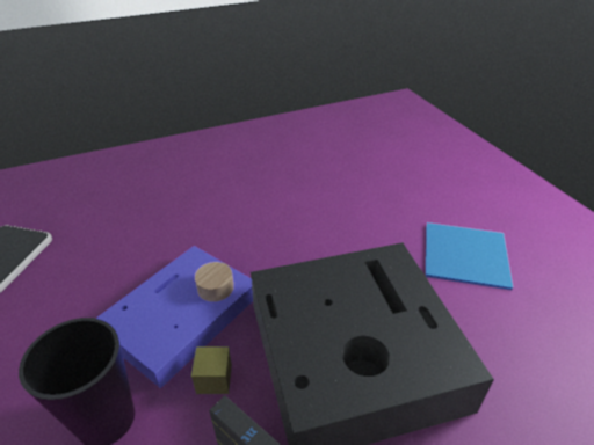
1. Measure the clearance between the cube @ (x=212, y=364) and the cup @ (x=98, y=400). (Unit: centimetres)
5
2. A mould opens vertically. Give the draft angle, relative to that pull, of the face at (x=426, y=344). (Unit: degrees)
90
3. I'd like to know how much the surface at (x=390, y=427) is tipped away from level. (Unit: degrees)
90
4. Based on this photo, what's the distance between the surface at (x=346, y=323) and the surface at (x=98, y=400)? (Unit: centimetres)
20
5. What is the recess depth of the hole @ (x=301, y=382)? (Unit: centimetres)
1
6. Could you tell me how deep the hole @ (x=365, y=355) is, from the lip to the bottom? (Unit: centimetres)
4
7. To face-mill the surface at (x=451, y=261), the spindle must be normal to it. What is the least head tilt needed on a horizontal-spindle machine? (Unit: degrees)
90
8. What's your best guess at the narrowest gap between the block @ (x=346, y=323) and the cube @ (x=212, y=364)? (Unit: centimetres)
3
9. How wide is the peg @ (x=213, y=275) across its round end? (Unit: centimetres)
4
